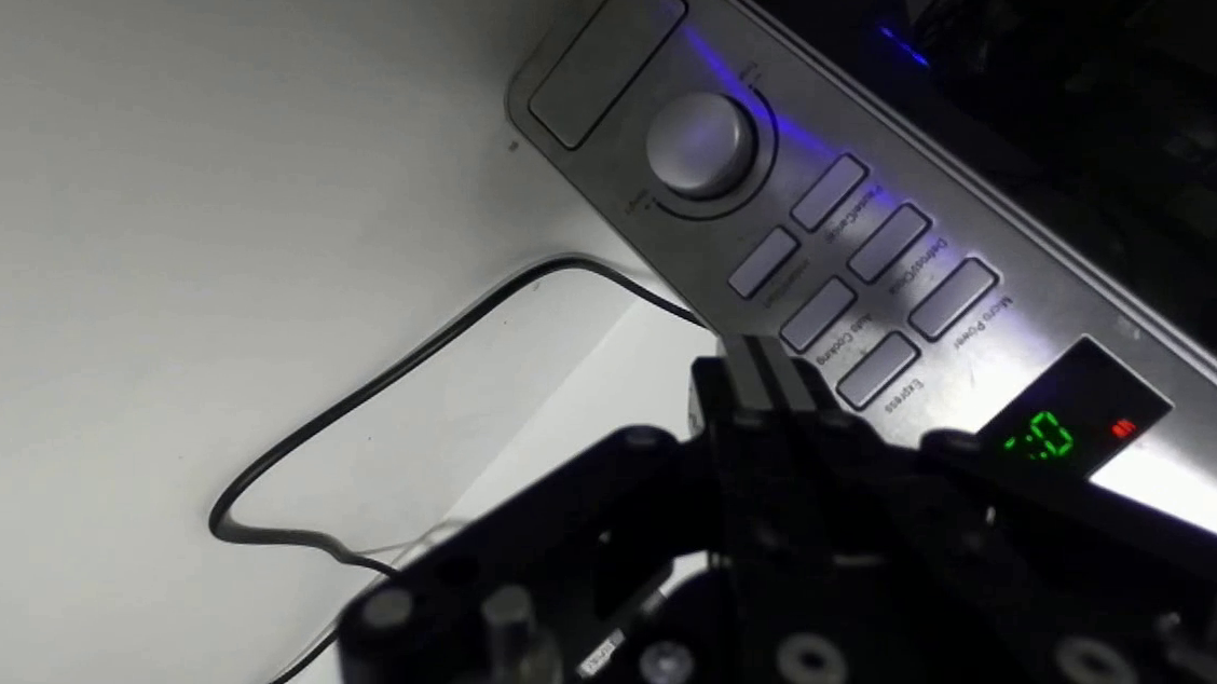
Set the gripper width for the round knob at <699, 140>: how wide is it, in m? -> 0.032 m.
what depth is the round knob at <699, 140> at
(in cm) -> 21.8 cm.
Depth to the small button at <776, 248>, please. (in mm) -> 214 mm.
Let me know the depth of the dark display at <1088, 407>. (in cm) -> 18.1 cm.
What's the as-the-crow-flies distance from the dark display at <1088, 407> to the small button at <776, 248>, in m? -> 0.087 m.
